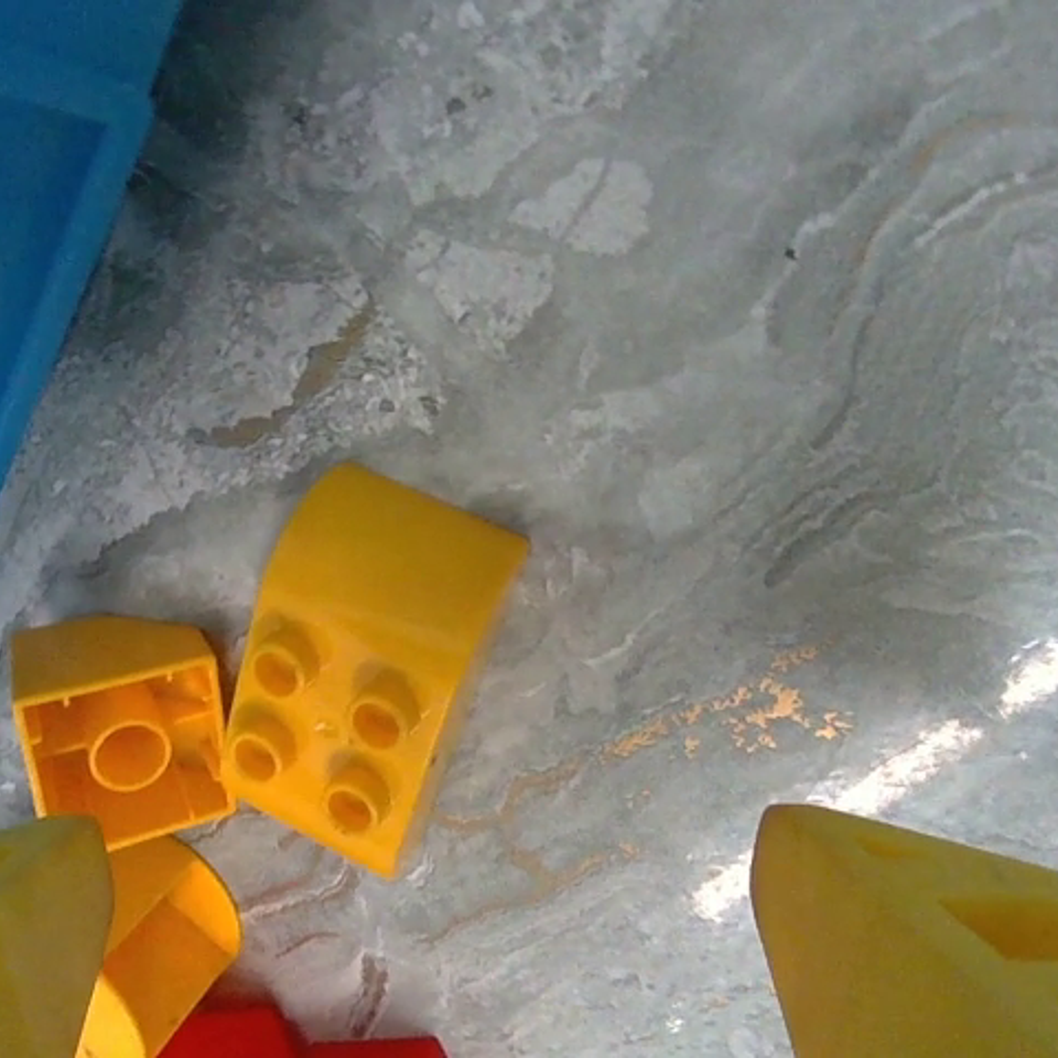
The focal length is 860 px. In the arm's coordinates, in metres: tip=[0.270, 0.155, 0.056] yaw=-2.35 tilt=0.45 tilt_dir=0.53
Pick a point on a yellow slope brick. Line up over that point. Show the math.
Yellow slope brick: at (366, 662)
Going straight down, the gripper lands at: (550, 679)
Gap right in the image ≈ -0.021 m
Gap up in the image ≈ 0.007 m
Image right, in the arm's axes = (cos(yaw), sin(yaw)) = (cos(-2.35), sin(-2.35)) = (-0.703, -0.711)
Image up, in the arm's axes = (-sin(yaw), cos(yaw)) = (0.711, -0.703)
Move = gap right · image right + gap up · image up = -0.021 · (-0.703, -0.711) + 0.007 · (0.711, -0.703) = (0.020, 0.010) m
Target = tip + move = (0.270, 0.155) + (0.020, 0.010) = (0.290, 0.165) m
Length of the move = √(0.020² + 0.010²) = 0.022 m
Lined up before the move (within 0.02 m)? 0.022 ≥ 0.02, so no
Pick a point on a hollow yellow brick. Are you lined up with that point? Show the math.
Hollow yellow brick: at (120, 728)
Going straight down, the gripper lands at: (550, 679)
Gap right in the image ≈ -0.069 m
Gap up in the image ≈ -0.015 m
Image right, in the arm's axes = (cos(yaw), sin(yaw)) = (cos(-2.35), sin(-2.35)) = (-0.703, -0.711)
Image up, in the arm's axes = (-sin(yaw), cos(yaw)) = (0.711, -0.703)
Move = gap right · image right + gap up · image up = -0.069 · (-0.703, -0.711) + (-0.015) · (0.711, -0.703) = (0.038, 0.060) m
Target = tip + move = (0.270, 0.155) + (0.038, 0.060) = (0.308, 0.215) m
Length of the move = √(0.038² + 0.060²) = 0.071 m
Lined up (within 0.02 m)? 0.071 ≥ 0.02, so no
